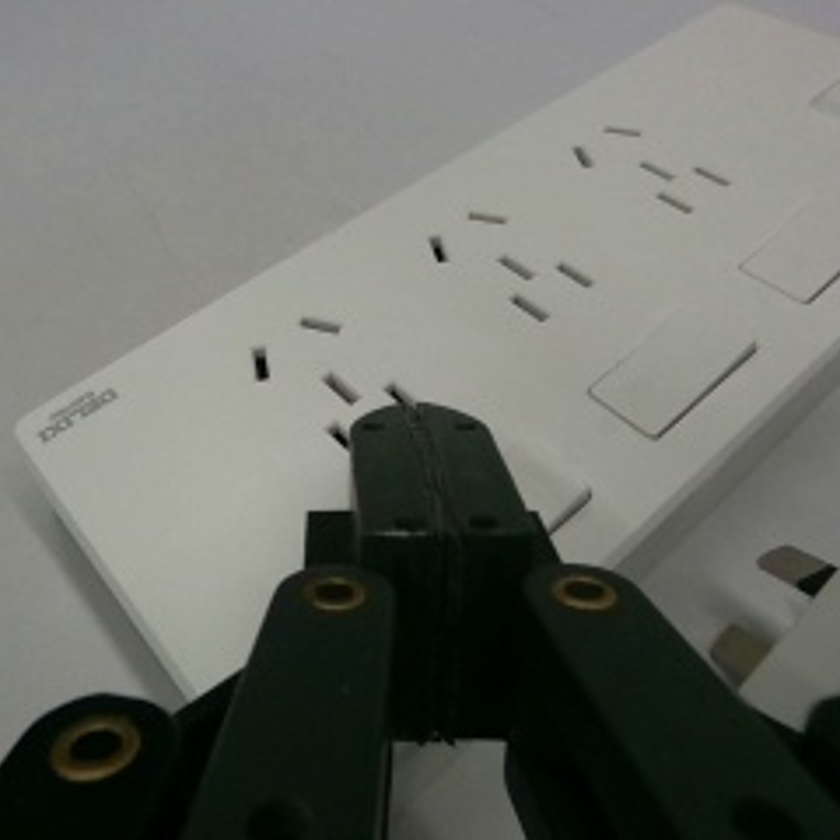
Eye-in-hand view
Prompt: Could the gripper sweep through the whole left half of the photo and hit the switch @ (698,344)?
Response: no

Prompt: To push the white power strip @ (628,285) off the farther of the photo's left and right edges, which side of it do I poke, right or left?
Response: right

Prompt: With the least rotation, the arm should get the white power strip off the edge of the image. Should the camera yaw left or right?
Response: left

